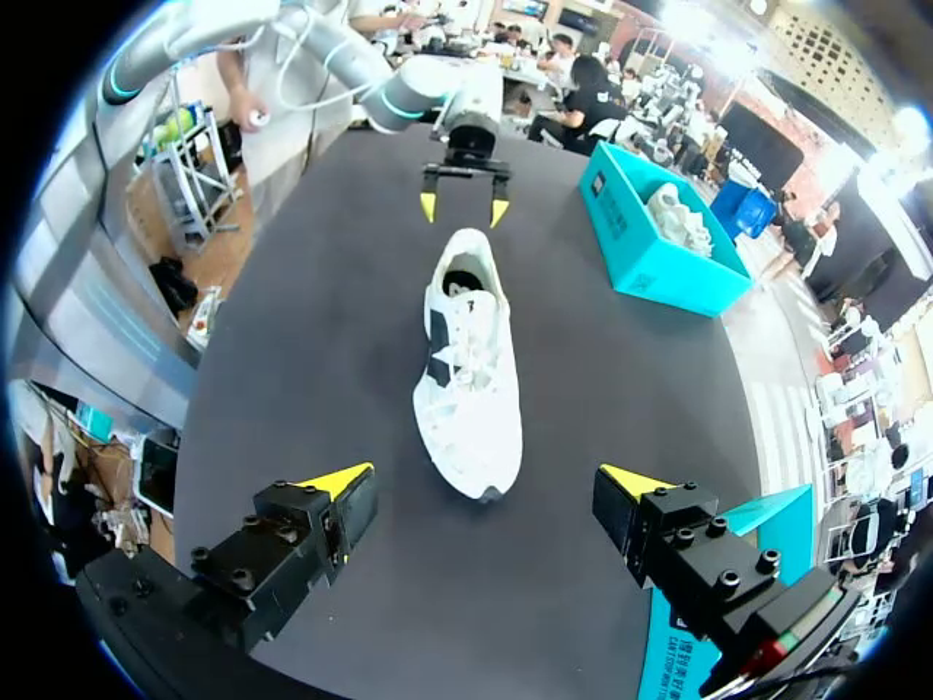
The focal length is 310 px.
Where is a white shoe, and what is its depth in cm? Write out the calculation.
Location: (474, 372)
Opposite edges: (425, 368), (515, 362)
Apparent size = √((515 - 425)² + (368 - 362)²) = 90 px
Real size ≈ 9.2 cm
Depth = focal length · real size / apparent size = 310 · 9.2 / 90 = 31.7 cm
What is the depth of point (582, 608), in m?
0.267
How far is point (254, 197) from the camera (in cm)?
66.2
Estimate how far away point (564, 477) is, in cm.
34.2
